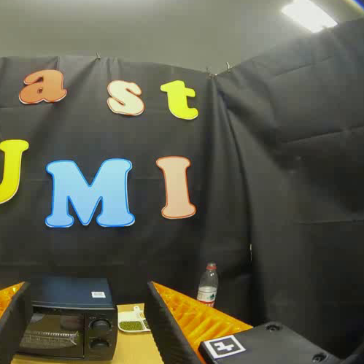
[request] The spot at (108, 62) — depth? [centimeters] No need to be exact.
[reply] 106cm.
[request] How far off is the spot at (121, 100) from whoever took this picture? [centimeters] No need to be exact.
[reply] 102cm.
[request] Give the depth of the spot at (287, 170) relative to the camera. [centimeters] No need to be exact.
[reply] 87cm.
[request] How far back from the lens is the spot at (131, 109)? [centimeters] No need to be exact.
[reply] 102cm.
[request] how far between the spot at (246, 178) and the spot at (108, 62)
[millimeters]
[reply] 946mm.
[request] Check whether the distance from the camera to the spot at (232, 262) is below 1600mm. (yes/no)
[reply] Yes.
